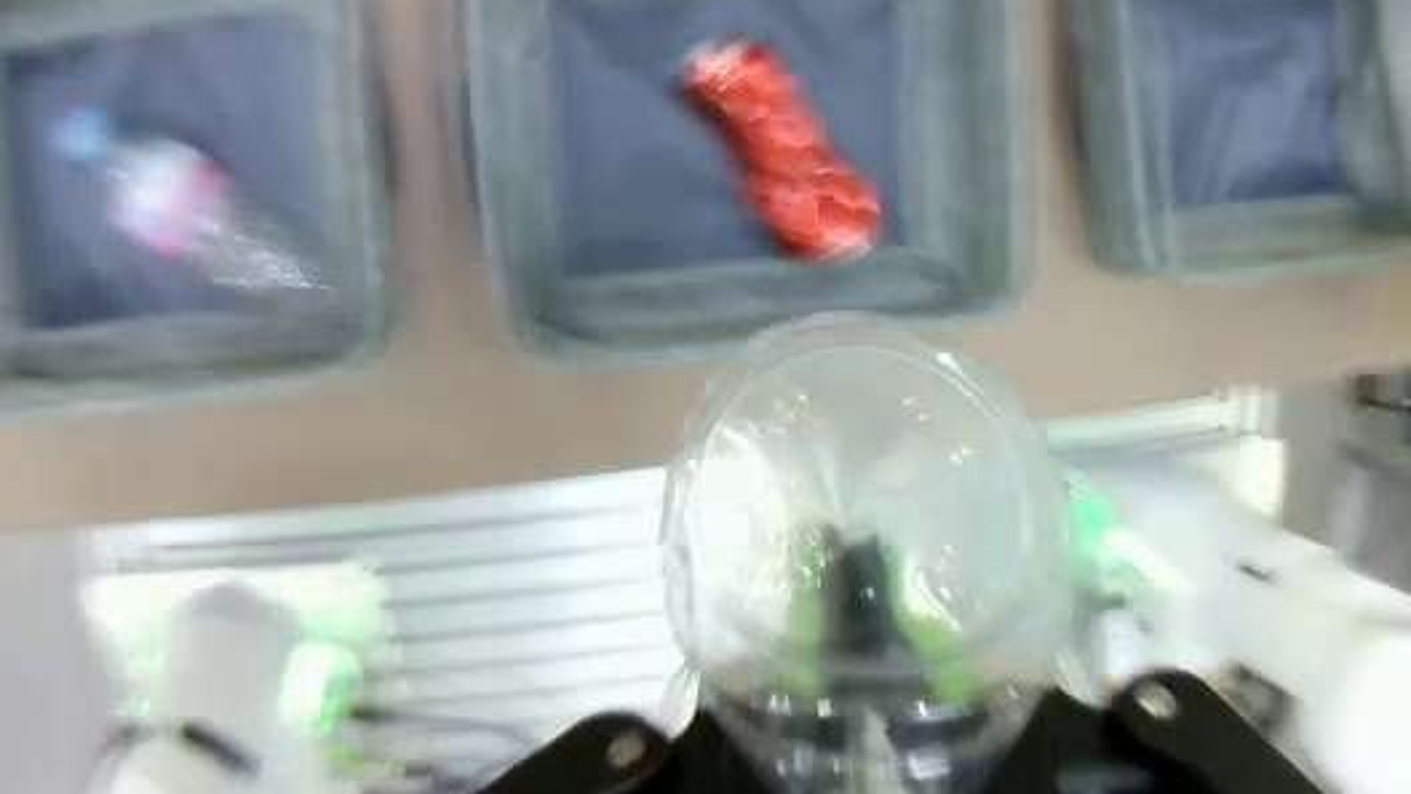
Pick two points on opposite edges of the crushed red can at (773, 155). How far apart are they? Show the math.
Actual size ≈ 5.0 cm
Edge pixels: (747, 175), (822, 120)
Size in pixels = sqrt((822 - 747)^2 + (175 - 120)^2) = 93 px
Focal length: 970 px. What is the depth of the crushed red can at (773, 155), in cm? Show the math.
Distance = focal length * actual size / size in pixels = 970 * 5.0 / 93 = 52.2 cm
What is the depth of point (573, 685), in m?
0.734
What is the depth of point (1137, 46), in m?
0.588
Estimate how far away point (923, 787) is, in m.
0.092
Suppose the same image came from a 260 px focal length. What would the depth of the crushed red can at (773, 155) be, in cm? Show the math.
Distance = focal length * actual size / size in pixels = 260 * 5.0 / 93 = 14.0 cm
